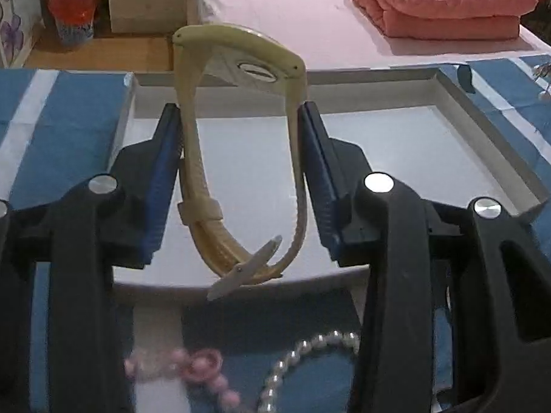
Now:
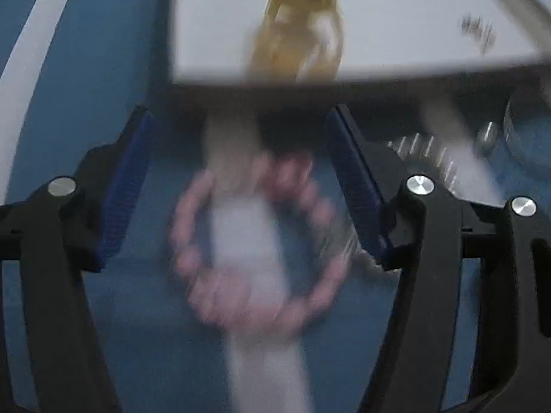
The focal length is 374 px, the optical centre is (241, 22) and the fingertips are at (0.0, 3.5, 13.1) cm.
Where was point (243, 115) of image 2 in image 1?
[169, 309]
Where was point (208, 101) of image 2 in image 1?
[133, 297]
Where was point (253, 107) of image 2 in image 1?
[179, 303]
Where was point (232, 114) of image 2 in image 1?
[158, 307]
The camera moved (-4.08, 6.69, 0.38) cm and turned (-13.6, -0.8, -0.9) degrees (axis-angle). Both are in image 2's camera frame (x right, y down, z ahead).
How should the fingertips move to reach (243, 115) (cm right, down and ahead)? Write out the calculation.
In image 1: (169, 309)
Lens distortion: too large to triangulate
Depth ≈ 19.5 cm
Right of the camera = (x - centre x) * depth / focal length = (243 - 241) * 19.5 / 374 = 0.1 cm
Down from the camera = (y - centre y) * depth / focal length = (115 - 22) * 19.5 / 374 = 4.8 cm
From the fingertips = (right, down, depth) - fingertips = (0.1, 4.8, 19.5) - (0.0, 3.5, 13.1) = (0.1, 1.3, 6.4) cm
Between the fingers? no
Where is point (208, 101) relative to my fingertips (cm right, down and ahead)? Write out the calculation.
In image 1: (133, 297)
Lens distortion: too large to triangulate
Depth ≈ 18.4 cm
Right of the camera = (x - centre x) * depth / focal length = (208 - 241) * 18.4 / 374 = -1.6 cm
Down from the camera = (y - centre y) * depth / focal length = (101 - 22) * 18.4 / 374 = 3.9 cm
From the fingertips = (right, down, depth) - fingertips = (-1.6, 3.9, 18.4) - (0.0, 3.5, 13.1) = (-1.6, 0.4, 5.3) cm
Between the fingers? no
